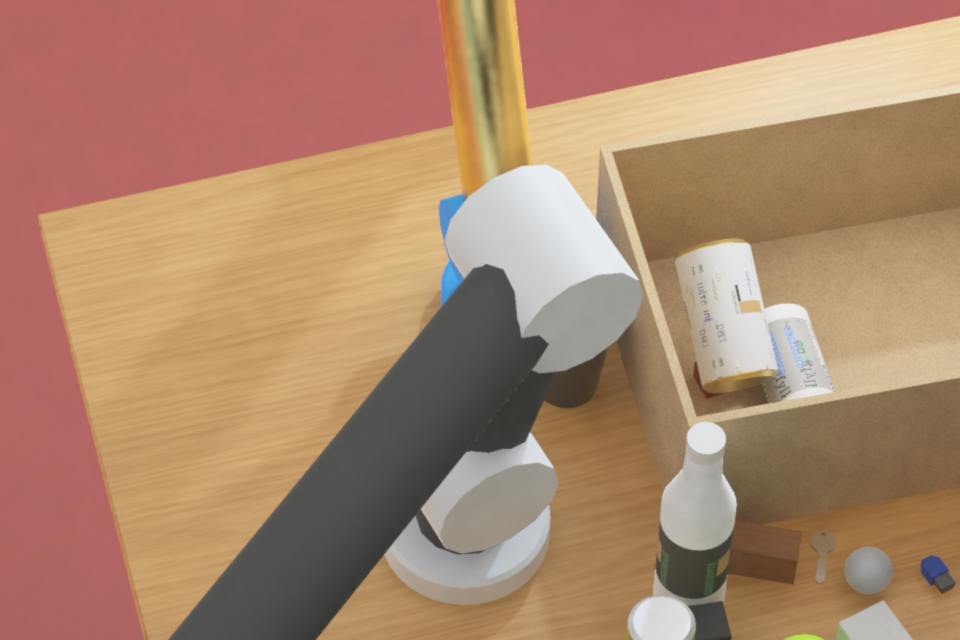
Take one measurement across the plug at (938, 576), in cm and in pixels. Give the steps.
Physical size ≈ 3.3 cm
Edges: (925, 558), (948, 589)
Apparent size = √((948 - 925)² + (589 - 558)²) = 39 px
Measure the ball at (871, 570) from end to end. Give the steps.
Physical size ≈ 3.9 cm
Edges: (845, 570), (892, 570)
Apparent size = 892 - 845 = 47 px
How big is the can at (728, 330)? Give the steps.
Physical size ≈ 12.7 cm
Edges: (709, 242), (742, 388)
Apparent size = √((742 - 709)² + (388 - 242)²) = 150 px
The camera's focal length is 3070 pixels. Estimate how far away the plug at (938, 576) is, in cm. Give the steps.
Distance from the camera = focal length × physical size / apparent size = 3070 × 3.3 / 39 = 259.8 cm
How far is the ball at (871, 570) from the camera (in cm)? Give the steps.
Distance from the camera = focal length × physical size / apparent size = 3070 × 3.9 / 47 = 254.7 cm
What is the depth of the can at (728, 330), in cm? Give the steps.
Distance from the camera = focal length × physical size / apparent size = 3070 × 12.7 / 150 = 259.9 cm
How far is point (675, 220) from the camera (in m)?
2.742
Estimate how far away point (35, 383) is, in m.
3.585
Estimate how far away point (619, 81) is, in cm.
386.5
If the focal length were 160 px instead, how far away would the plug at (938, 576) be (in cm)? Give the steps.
Distance from the camera = focal length × physical size / apparent size = 160 × 3.3 / 39 = 13.5 cm
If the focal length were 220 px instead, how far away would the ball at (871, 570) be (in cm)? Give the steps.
Distance from the camera = focal length × physical size / apparent size = 220 × 3.9 / 47 = 18.3 cm
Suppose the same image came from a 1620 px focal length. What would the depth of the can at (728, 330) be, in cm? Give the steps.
Distance from the camera = focal length × physical size / apparent size = 1620 × 12.7 / 150 = 137.2 cm
